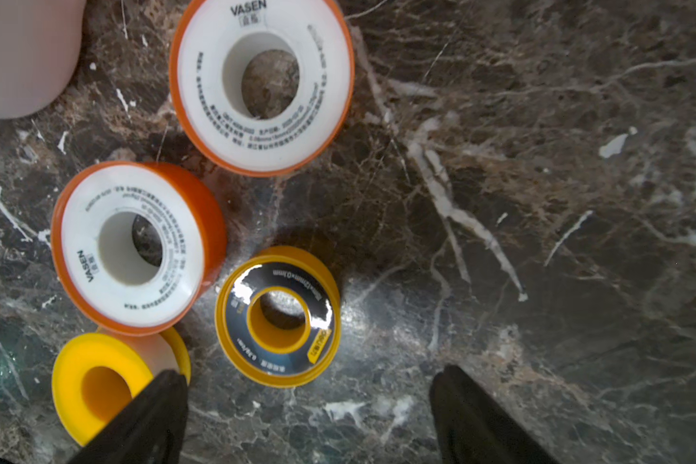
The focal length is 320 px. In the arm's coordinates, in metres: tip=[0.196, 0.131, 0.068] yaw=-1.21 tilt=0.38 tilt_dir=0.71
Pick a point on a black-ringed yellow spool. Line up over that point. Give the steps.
Black-ringed yellow spool: pixel (283, 357)
Going straight down, the gripper lands at: (325, 315)
Error right in the image ≈ -0.019 m
Error up in the image ≈ -0.021 m
Image right, in the arm's axes = (cos(yaw), sin(yaw)) = (cos(-1.21), sin(-1.21)) = (0.353, -0.936)
Image up, in the arm's axes = (-sin(yaw), cos(yaw)) = (0.936, 0.353)
Move = error right × image right + error up × image up = -0.019 × (0.353, -0.936) + (-0.021) × (0.936, 0.353) = (-0.026, 0.010) m
Goal = tip + move = (0.196, 0.131) + (-0.026, 0.010) = (0.170, 0.141) m
Distance to move = √((-0.026)² + 0.010²) = 0.028 m
Lined up already (within 0.02 m)? 0.028 ≥ 0.02, so no
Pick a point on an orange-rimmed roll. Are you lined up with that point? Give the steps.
Orange-rimmed roll: pixel (135, 297)
Going straight down, the gripper lands at: (325, 315)
Error right in the image ≈ -0.084 m
Error up in the image ≈ 0.004 m
Image right, in the arm's axes = (cos(yaw), sin(yaw)) = (cos(-1.21), sin(-1.21)) = (0.353, -0.936)
Image up, in the arm's axes = (-sin(yaw), cos(yaw)) = (0.936, 0.353)
Move = error right × image right + error up × image up = -0.084 × (0.353, -0.936) + 0.004 × (0.936, 0.353) = (-0.026, 0.080) m
Goal = tip + move = (0.196, 0.131) + (-0.026, 0.080) = (0.170, 0.211) m
Distance to move = √((-0.026)² + 0.080²) = 0.084 m
Lined up (within 0.02 m)? 0.084 ≥ 0.02, so no
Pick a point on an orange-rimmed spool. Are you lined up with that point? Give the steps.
Orange-rimmed spool: pixel (260, 7)
Going straight down, the gripper lands at: (325, 315)
Error right in the image ≈ -0.026 m
Error up in the image ≈ 0.113 m
Image right, in the arm's axes = (cos(yaw), sin(yaw)) = (cos(-1.21), sin(-1.21)) = (0.353, -0.936)
Image up, in the arm's axes = (-sin(yaw), cos(yaw)) = (0.936, 0.353)
Move = error right × image right + error up × image up = -0.026 × (0.353, -0.936) + 0.113 × (0.936, 0.353) = (0.097, 0.064) m
Goal = tip + move = (0.196, 0.131) + (0.097, 0.064) = (0.293, 0.195) m
Distance to move = √(0.097² + 0.064²) = 0.116 m
Lined up (within 0.02 m)? 0.116 ≥ 0.02, so no
